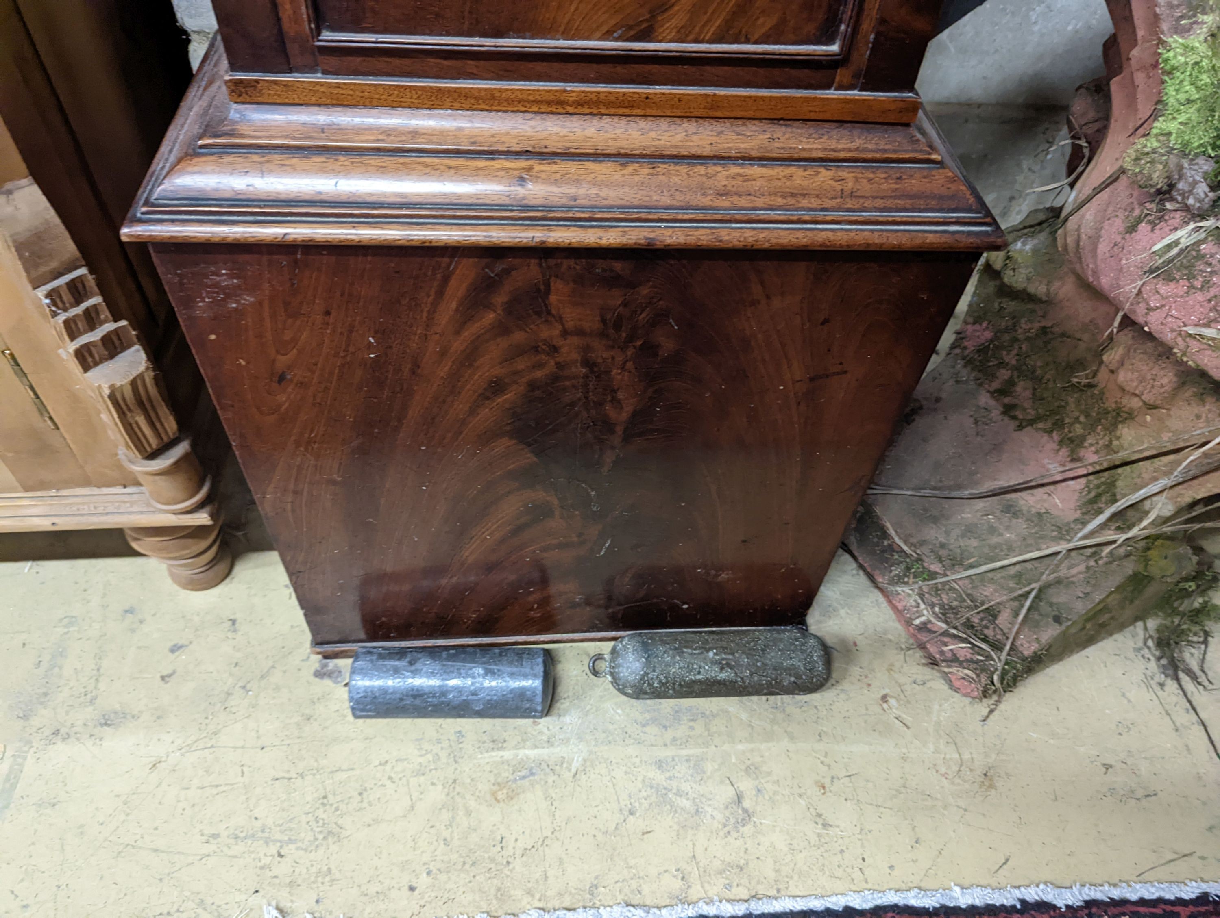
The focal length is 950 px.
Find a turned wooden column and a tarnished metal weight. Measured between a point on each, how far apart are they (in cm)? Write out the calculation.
Turned wooden column: at (179, 496), depth ≈ 69.2 cm
Tarnished metal weight: at (716, 662), depth ≈ 71.7 cm
Offset in the image plane ≈ 41.2 cm
Depth offset = 71.7 - 69.2 = 2.5 cm
Distance = √(offset in the image plane² + depth offset²) = √(41.2² + 2.5²) = 41.3 cm
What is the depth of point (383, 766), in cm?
68.4
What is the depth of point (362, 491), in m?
0.612
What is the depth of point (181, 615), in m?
0.758
